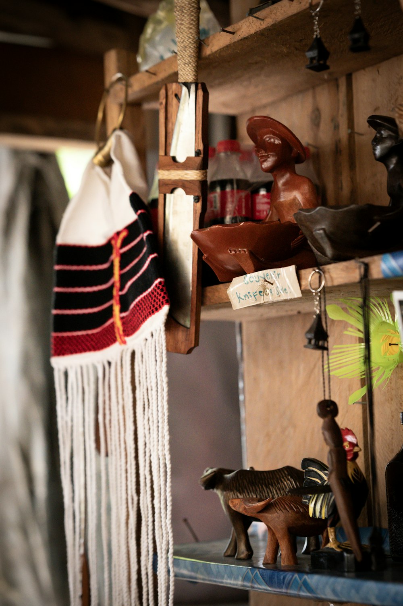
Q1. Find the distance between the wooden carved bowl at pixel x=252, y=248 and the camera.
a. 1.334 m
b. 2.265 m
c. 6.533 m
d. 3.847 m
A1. a

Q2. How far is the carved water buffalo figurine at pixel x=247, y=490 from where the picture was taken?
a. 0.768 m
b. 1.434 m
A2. b

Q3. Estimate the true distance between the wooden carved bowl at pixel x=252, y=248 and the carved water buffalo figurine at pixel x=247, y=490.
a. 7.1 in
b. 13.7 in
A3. b

